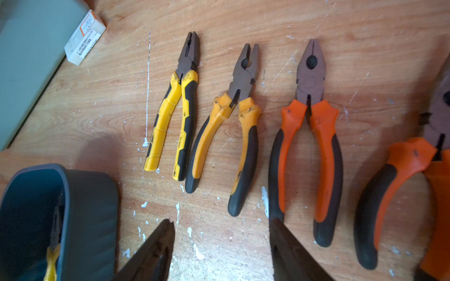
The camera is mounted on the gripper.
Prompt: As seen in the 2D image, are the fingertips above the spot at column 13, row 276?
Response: Yes.

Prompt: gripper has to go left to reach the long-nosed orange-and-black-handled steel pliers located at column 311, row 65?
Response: No.

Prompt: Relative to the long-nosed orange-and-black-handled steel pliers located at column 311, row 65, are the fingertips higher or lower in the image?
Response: Lower.

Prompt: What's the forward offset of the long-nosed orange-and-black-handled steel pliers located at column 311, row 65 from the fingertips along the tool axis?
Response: Approximately 9.5cm.

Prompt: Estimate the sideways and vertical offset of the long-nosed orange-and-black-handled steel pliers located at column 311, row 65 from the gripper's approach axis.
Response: Right 8.3cm / up 7.8cm.

